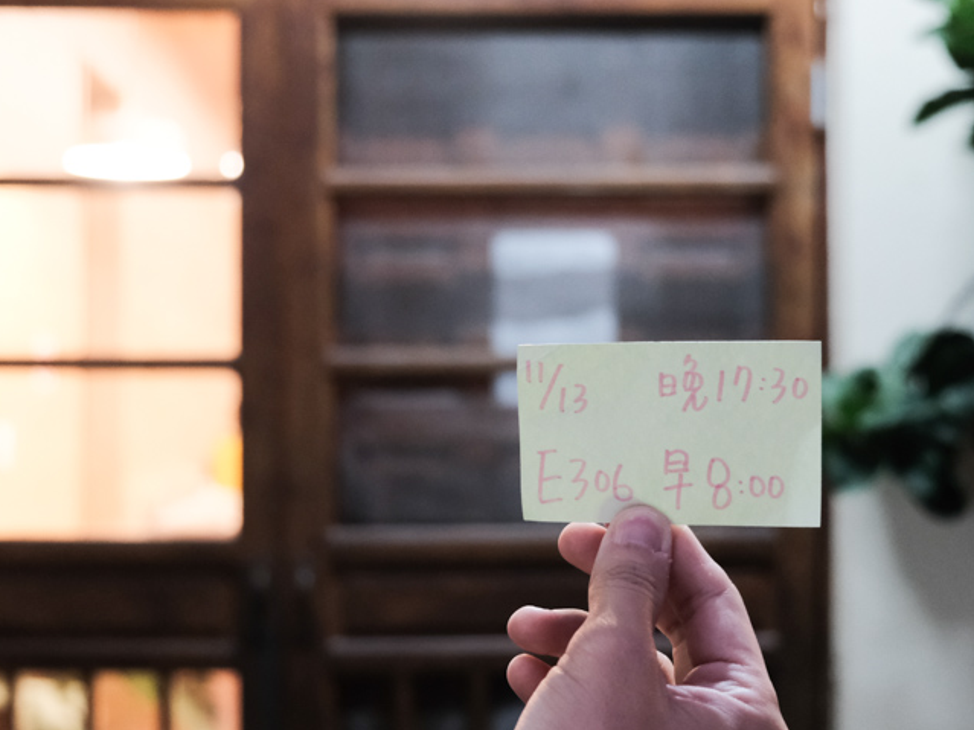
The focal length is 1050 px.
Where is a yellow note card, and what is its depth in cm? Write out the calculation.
Position in the image: (672, 430)
Edges: (520, 427), (819, 436)
Size in the image = sqrt((819 - 520)^2 + (436 - 427)^2) = 299 px
True size: about 8.8 cm
Distance from the camera = focal length * true size / size in the image = 1050 * 8.8 / 299 = 30.9 cm
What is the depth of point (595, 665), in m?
0.297
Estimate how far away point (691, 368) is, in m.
0.307
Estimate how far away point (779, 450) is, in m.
0.306
